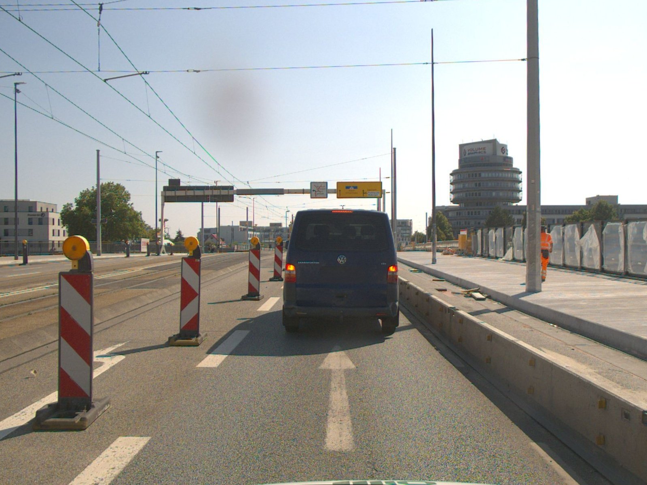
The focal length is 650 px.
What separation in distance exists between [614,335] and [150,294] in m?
10.3

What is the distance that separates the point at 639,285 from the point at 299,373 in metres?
13.6

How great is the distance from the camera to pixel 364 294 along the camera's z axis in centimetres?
994

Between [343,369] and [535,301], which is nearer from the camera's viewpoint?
[343,369]

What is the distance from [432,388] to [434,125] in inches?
1168

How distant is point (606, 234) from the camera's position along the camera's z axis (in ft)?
76.5

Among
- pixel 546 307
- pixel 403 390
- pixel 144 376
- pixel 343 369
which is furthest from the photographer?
pixel 546 307

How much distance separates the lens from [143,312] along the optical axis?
13238 millimetres

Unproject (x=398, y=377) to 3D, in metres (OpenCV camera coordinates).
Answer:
(0.85, 1.45, 7.30)

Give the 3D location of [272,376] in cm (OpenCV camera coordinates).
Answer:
(-57, 143, 733)

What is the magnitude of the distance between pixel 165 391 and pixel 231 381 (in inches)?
29.9

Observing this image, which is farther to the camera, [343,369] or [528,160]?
[528,160]

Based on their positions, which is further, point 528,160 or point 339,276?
point 528,160

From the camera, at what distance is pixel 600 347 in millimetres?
9987

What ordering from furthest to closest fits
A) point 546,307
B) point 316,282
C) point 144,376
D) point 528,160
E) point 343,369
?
point 528,160, point 546,307, point 316,282, point 343,369, point 144,376

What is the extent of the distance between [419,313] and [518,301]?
3596mm

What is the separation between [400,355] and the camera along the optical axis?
865 centimetres

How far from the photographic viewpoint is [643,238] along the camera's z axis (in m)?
20.3

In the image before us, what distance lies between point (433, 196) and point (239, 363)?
2801 cm

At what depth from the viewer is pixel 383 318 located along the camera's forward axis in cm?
1034

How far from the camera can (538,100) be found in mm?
16945

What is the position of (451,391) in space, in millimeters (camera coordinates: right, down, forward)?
(1315, 1461, 6661)

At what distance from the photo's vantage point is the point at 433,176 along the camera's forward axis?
35024 millimetres
